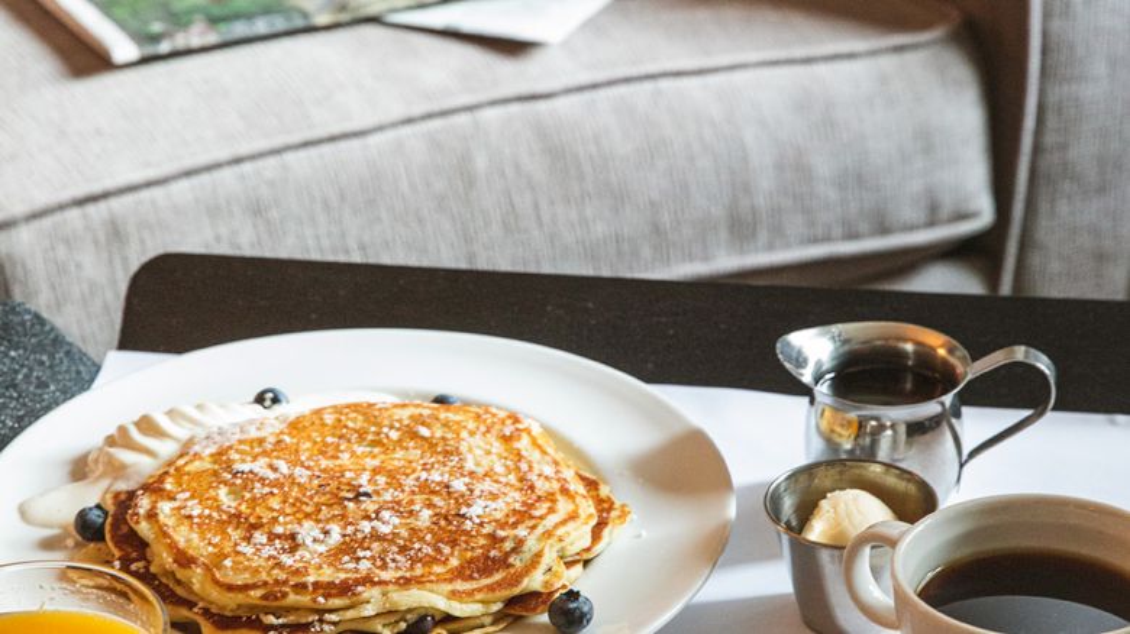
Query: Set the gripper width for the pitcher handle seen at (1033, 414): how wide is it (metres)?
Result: 0.034 m
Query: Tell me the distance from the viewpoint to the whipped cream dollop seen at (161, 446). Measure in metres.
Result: 0.862 m
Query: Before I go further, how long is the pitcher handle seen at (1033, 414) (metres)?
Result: 0.051 m
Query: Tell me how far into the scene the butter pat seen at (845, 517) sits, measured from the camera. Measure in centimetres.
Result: 79.7 cm
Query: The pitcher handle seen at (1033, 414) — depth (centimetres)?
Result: 88.3 cm
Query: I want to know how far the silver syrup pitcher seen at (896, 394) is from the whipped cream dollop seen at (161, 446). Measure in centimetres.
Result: 28.0 cm
